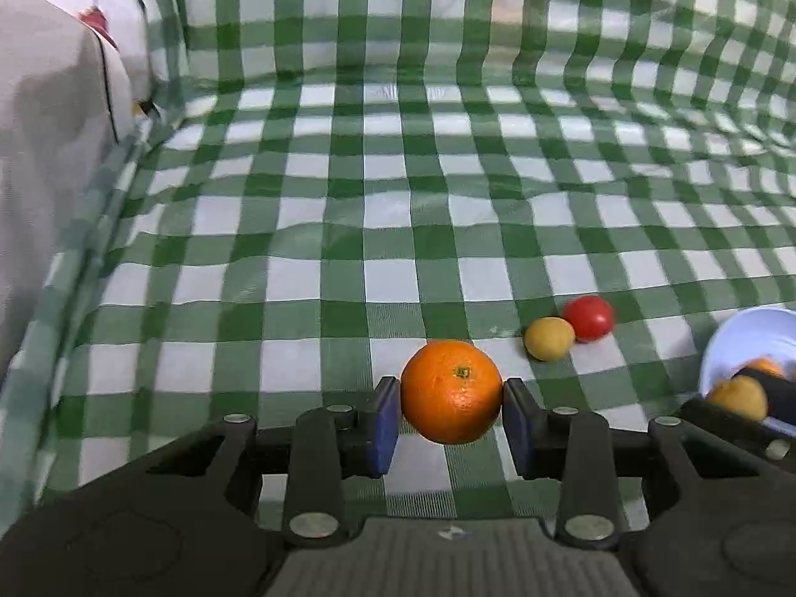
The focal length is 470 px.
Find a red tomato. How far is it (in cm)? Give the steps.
Pixel: (591, 317)
Endpoints: (578, 298), (602, 336)
Apparent size = √((602 − 578)² + (336 − 298)²) = 45 px
Physical size ≈ 2.8 cm
Depth = focal length × physical size / apparent size = 470 × 2.8 / 45 = 29.2 cm
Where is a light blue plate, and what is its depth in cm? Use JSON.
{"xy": [787, 337], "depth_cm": 29.5}
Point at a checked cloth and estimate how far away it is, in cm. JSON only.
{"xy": [454, 97], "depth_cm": 44.3}
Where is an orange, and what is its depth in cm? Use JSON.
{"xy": [451, 385], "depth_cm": 14.2}
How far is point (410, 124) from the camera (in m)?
0.406
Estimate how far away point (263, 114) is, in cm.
39.4
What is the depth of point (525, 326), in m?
0.293
